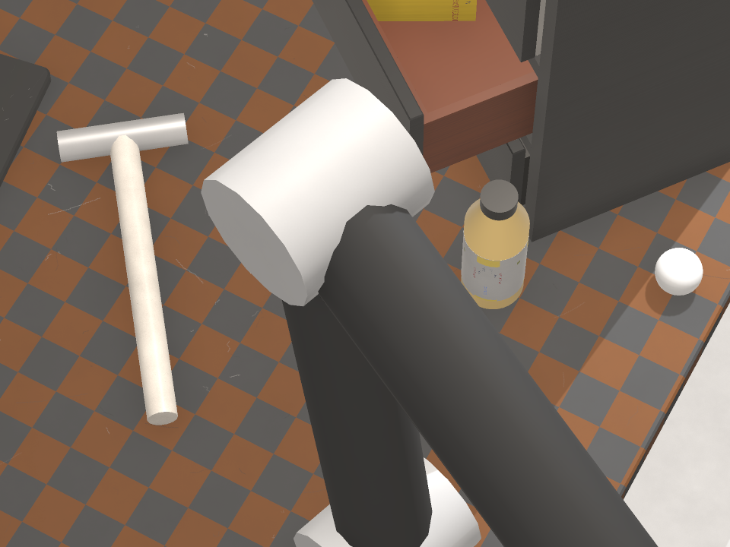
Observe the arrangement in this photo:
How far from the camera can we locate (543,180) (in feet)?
6.83

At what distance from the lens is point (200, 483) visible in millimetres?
2070

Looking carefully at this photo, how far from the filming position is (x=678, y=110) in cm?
207.9

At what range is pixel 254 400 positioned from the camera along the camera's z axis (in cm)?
210.4

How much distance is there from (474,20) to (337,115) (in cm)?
61.1

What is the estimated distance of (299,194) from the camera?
1494 mm

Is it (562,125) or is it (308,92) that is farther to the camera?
(308,92)

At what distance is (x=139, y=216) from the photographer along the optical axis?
2.16 meters

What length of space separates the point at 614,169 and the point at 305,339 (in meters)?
0.56

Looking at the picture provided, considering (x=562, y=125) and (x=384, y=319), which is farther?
(x=562, y=125)

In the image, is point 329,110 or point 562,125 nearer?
point 329,110

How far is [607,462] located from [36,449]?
1.523 ft

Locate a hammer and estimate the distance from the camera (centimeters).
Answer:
(137, 239), 214.5 centimeters

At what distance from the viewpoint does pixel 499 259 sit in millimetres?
2062

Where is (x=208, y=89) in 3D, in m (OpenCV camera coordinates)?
(-0.137, -0.161, 2.242)

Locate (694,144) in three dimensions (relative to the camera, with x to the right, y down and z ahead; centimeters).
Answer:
(27.6, -10.8, 214.6)

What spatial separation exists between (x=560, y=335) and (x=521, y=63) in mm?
229

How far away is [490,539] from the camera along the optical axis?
6.712 feet
